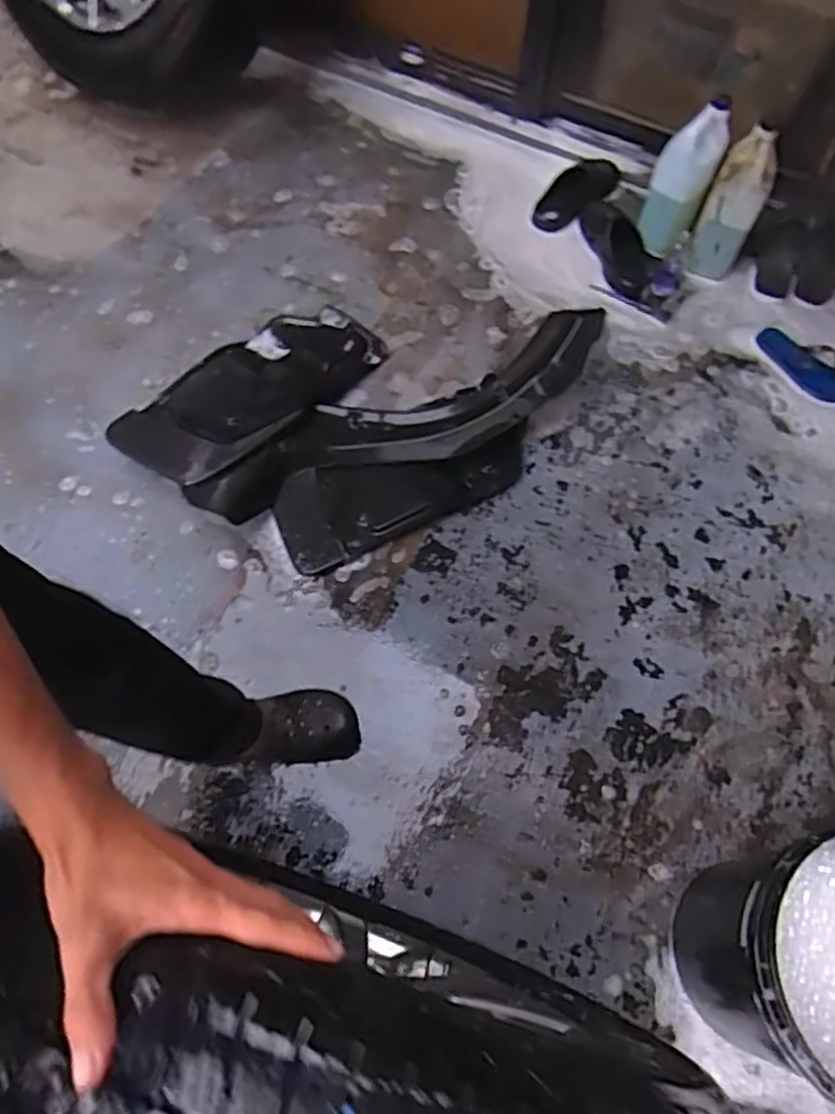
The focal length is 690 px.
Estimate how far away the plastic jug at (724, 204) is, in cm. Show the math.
Endpoints: (768, 130), (699, 282)
True size ≈ 37.3 cm
Apparent size = √((768 − 699)² + (282 − 130)²) = 167 px
Depth = focal length × true size / apparent size = 690 × 37.3 / 167 = 154.1 cm
